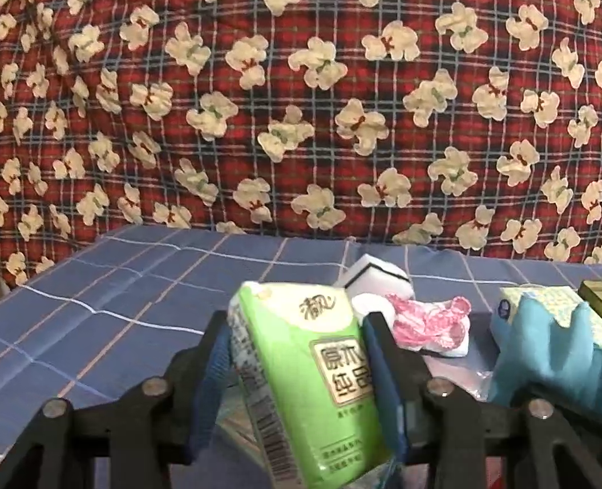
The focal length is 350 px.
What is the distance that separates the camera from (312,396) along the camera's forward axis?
9.0 cm

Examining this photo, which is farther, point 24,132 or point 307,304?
point 24,132

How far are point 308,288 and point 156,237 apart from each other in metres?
0.452

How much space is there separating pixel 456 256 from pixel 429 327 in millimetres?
256

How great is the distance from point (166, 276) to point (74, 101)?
1.353 ft

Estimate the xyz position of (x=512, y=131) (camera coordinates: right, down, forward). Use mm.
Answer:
(305, -160, 418)

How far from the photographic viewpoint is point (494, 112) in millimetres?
410

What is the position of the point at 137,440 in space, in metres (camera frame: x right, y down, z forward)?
(-0.034, 0.041, 0.059)

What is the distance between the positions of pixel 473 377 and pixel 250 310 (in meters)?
0.198

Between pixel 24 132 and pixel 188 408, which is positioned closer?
pixel 188 408

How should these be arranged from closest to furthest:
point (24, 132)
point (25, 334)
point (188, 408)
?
point (188, 408), point (25, 334), point (24, 132)

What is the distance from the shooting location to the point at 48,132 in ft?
1.741

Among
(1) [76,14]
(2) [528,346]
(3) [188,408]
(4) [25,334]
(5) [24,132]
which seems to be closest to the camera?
(3) [188,408]

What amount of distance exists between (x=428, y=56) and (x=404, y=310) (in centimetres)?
34.0

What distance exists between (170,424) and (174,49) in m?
0.506

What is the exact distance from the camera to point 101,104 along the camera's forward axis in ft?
1.563

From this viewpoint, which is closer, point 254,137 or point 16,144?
point 254,137

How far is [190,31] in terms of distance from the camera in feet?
1.360

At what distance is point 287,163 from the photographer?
1.552ft

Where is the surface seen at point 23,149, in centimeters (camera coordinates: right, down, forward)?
(-57.5, -19.0, 53.4)

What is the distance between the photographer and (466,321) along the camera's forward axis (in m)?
0.266

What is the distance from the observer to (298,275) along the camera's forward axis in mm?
414

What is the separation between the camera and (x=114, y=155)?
1.749ft
